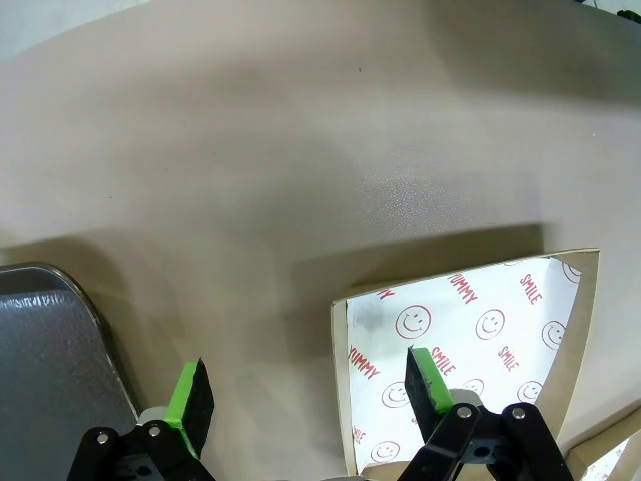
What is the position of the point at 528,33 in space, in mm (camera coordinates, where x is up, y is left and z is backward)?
(109, -109, -139)

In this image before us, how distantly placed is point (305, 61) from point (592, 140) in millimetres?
163

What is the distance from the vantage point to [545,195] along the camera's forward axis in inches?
6.38

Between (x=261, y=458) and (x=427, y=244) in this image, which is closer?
(x=427, y=244)

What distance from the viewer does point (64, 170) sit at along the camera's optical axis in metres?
0.138

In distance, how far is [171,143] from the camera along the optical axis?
0.141m

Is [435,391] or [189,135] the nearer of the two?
[435,391]

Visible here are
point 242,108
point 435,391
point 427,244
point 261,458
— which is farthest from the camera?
point 261,458

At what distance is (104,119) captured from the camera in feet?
0.441

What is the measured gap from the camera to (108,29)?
0.124m

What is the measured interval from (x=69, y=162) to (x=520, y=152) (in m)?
0.215

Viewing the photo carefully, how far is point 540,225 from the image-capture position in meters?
0.166

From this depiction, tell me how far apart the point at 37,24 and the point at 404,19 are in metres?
0.179

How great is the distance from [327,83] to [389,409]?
165 millimetres

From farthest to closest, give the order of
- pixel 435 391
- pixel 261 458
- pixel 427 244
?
pixel 261 458 → pixel 427 244 → pixel 435 391

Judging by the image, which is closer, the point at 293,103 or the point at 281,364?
the point at 293,103

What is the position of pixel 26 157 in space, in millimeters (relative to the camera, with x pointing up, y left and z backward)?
(44, 140, -133)

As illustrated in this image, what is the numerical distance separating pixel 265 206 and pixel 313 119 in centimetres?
4.2

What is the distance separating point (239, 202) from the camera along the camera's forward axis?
0.150 m

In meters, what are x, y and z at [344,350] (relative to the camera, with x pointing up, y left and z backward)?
(-0.049, -0.014, -0.167)

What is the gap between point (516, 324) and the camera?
0.174 m

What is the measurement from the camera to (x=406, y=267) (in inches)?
6.47

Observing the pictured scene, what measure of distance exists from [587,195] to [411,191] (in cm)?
11.4
